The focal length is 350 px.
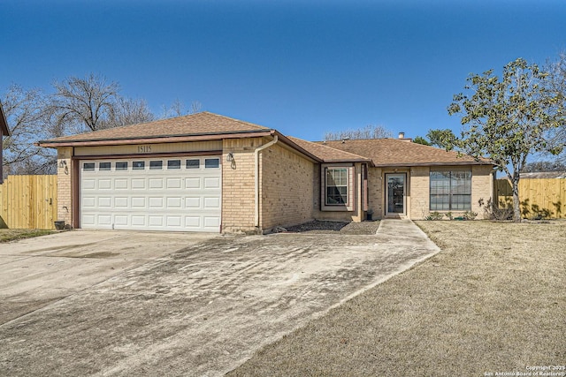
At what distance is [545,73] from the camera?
544 inches

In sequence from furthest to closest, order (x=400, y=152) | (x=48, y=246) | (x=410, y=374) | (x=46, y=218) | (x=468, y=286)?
(x=400, y=152), (x=46, y=218), (x=48, y=246), (x=468, y=286), (x=410, y=374)

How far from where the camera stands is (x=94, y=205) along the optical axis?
11.3m

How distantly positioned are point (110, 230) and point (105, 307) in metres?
7.61

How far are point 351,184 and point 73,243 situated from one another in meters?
10.8

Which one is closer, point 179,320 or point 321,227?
point 179,320

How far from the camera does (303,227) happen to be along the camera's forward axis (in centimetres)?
1259

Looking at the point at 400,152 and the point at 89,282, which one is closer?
the point at 89,282

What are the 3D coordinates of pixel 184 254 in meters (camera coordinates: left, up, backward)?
(2.00, -1.35, -7.07)

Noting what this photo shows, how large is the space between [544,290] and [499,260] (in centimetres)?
202

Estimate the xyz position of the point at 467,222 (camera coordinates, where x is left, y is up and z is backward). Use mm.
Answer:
(-7689, -1438, -14547)

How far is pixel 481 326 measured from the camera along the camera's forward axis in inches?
130

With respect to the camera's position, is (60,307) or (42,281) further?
(42,281)

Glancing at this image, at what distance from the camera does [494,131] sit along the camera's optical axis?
573 inches

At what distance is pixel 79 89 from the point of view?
80.4ft

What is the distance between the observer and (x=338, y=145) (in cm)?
2055

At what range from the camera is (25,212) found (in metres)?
12.5

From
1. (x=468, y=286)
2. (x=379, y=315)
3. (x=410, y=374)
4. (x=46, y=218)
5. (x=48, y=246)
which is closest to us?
(x=410, y=374)

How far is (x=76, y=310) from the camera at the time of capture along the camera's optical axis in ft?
13.3

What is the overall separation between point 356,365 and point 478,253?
5552 mm

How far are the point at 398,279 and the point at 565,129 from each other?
18740 millimetres

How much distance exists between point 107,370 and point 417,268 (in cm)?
462

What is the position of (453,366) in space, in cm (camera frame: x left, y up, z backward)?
(-125, -131, -256)
